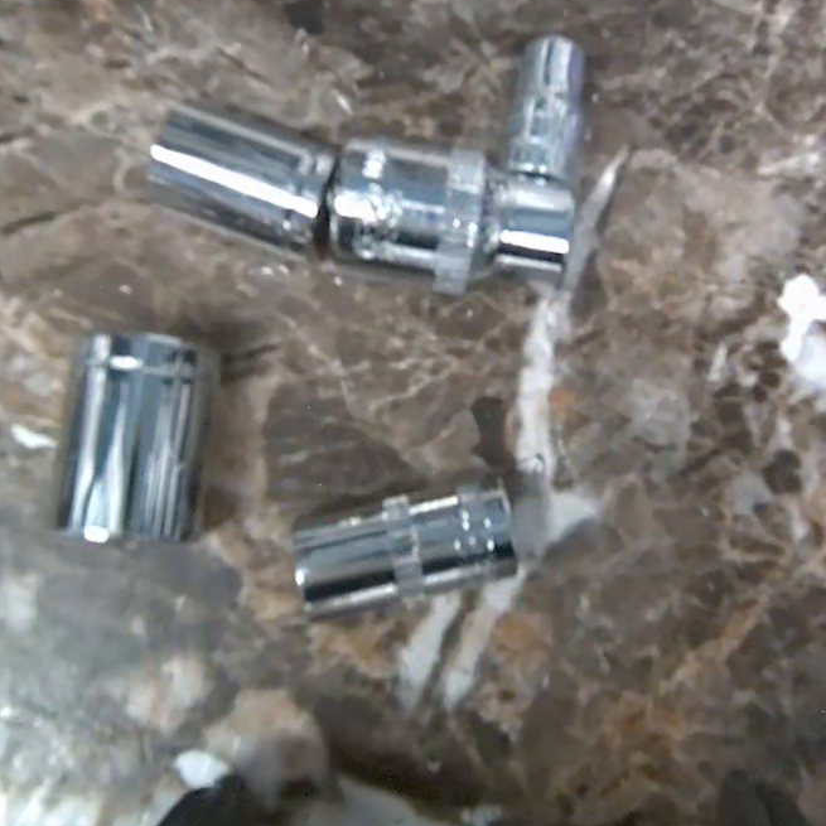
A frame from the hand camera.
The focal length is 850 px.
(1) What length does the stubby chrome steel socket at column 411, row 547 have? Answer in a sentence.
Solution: The true length of the stubby chrome steel socket at column 411, row 547, not its pixel size, is 2.7 centimeters.
